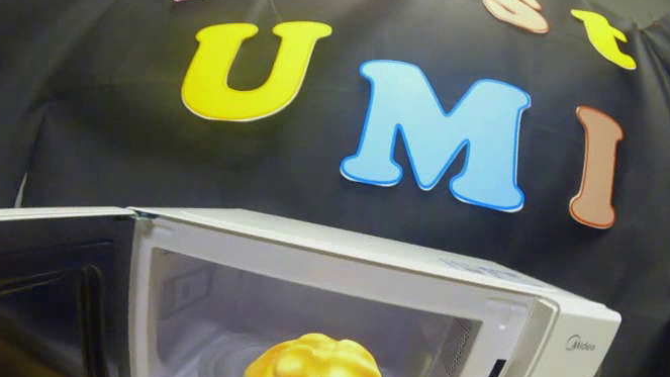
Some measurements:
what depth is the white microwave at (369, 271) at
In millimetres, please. 194 millimetres, roughly.
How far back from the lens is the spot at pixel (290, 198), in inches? Roughly 23.7 inches.
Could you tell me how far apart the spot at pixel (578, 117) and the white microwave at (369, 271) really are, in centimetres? approx 67.6 centimetres
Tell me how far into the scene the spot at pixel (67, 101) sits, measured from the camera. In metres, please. 0.653 metres from the camera.
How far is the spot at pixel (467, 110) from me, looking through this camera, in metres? I'd say 0.582 metres.
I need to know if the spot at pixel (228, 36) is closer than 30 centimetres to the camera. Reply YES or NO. NO
